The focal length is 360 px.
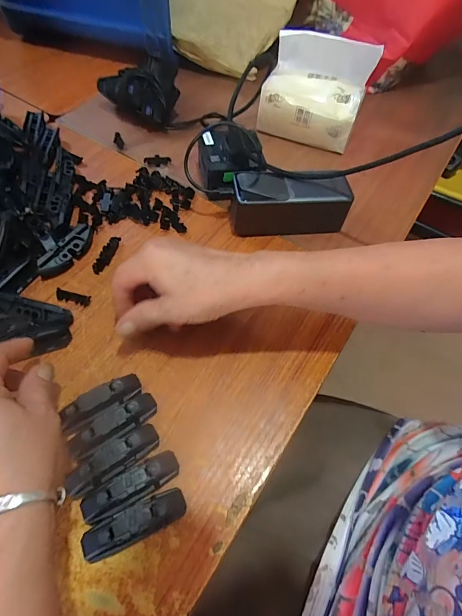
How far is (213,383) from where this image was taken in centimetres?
32.2

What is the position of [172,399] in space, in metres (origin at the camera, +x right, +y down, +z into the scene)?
(-0.050, 0.079, 0.311)

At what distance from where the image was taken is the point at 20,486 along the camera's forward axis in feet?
0.642

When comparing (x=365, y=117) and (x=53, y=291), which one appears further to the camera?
(x=365, y=117)

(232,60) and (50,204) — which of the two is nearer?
(50,204)

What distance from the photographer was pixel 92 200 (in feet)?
1.418

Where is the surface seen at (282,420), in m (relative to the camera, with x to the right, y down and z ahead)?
(0.044, 0.096, 0.308)

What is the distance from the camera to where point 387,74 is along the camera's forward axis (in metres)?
0.601

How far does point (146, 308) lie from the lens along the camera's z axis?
29.8 cm

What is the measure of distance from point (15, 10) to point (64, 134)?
300 mm

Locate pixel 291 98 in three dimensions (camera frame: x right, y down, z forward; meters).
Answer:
(0.081, -0.283, 0.485)

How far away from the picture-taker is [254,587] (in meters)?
0.338

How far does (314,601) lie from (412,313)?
0.856 feet

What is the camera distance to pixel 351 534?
0.338 metres

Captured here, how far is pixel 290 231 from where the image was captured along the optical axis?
0.420m

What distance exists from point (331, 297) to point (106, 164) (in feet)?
1.195

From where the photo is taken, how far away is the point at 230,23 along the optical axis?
0.574 metres

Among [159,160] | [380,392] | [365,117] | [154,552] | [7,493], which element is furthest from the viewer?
[380,392]

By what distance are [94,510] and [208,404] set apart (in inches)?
4.47

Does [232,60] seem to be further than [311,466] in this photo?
Yes

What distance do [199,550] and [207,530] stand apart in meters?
0.013

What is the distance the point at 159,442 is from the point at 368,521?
22.0cm

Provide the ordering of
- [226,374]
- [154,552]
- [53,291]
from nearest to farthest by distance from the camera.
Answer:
[154,552]
[226,374]
[53,291]
